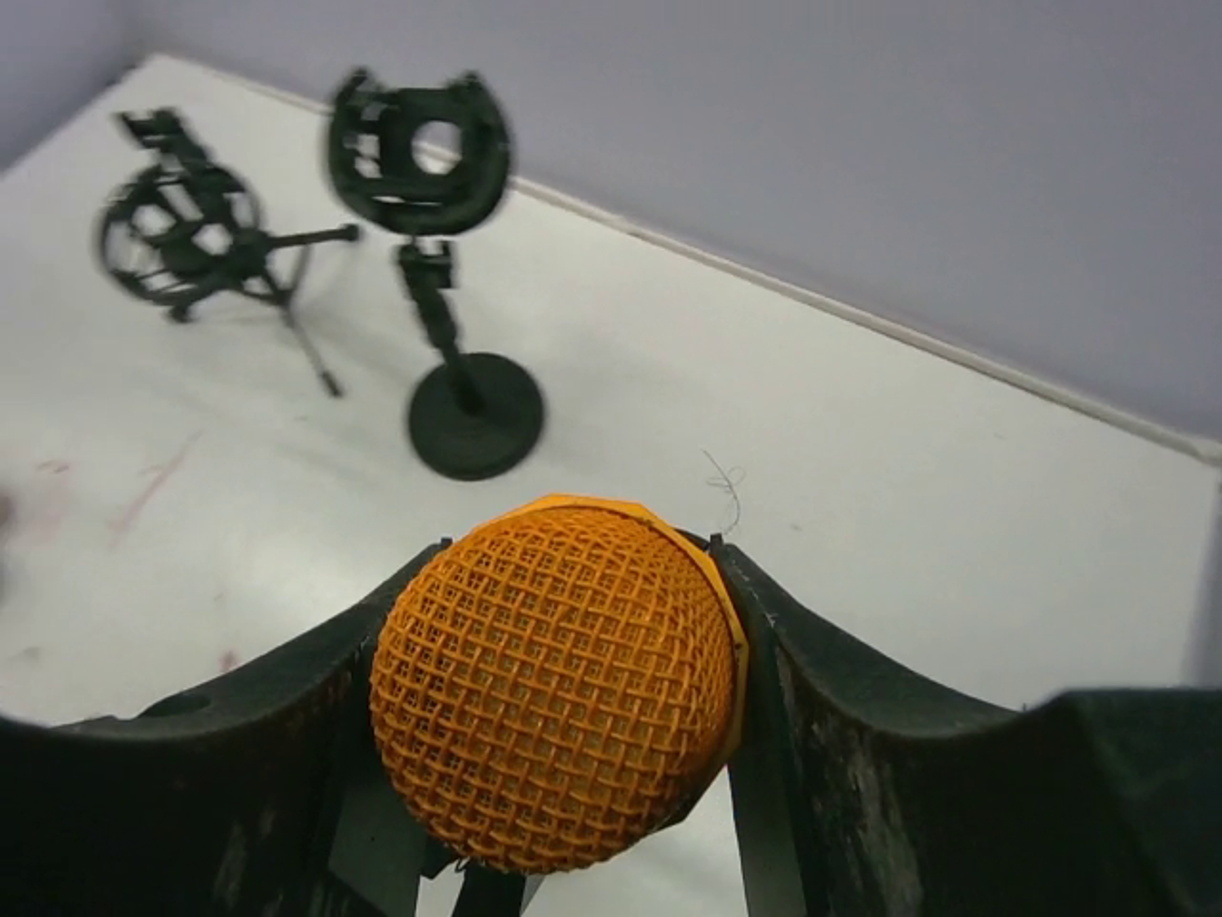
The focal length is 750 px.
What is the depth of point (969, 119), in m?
0.468
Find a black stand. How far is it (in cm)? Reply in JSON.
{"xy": [478, 409], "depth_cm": 57.5}
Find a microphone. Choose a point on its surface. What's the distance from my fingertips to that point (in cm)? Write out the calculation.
Where the fingertips would meet: pixel (585, 561), depth ≈ 14.9 cm
Microphone: pixel (558, 682), depth ≈ 8.9 cm
Forward = object depth − fingertip depth = 8.9 − 14.9 = -6.0 cm
Right of the fingertips ≈ -0.1 cm
Down from the fingertips ≈ 0.7 cm
Straight-line distance = √(forward² + right² + down²) = √((-6.0)² + (-0.1)² + 0.7²) = 6.0 cm
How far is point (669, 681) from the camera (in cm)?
9.0
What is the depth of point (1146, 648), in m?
0.493
